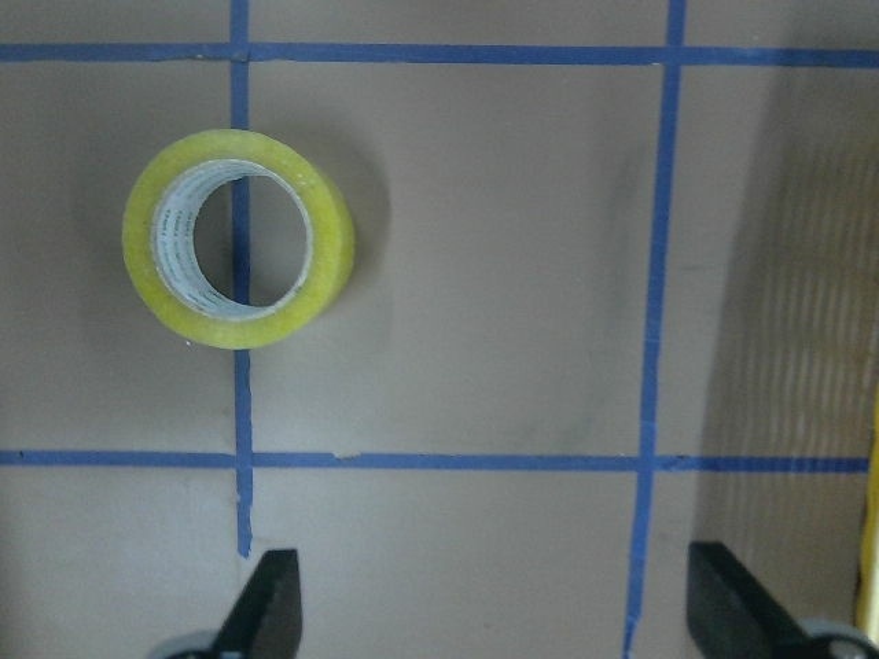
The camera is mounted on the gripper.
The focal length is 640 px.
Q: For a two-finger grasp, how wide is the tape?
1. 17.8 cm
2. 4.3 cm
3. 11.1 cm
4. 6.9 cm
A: 3
